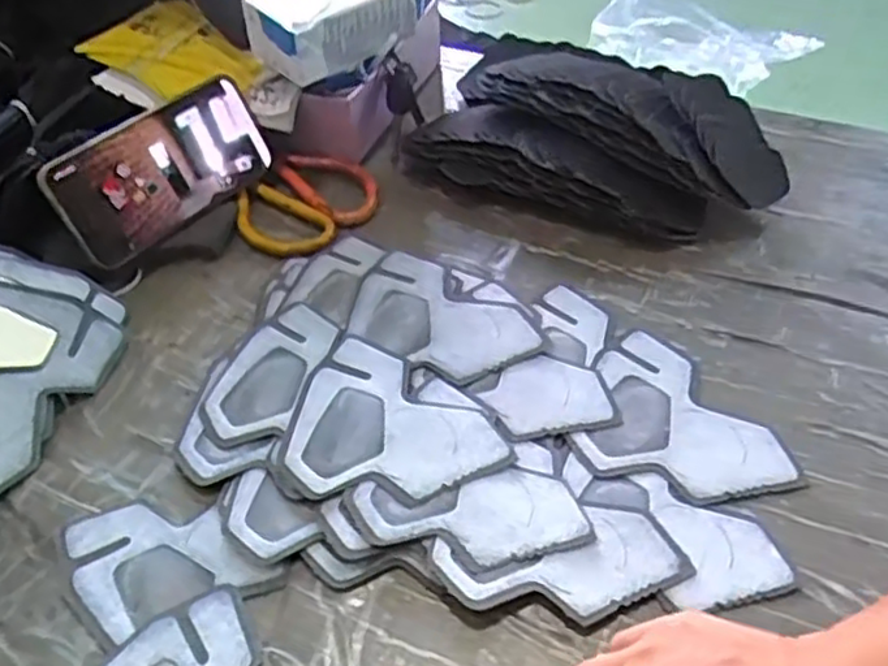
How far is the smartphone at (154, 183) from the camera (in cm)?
55.4
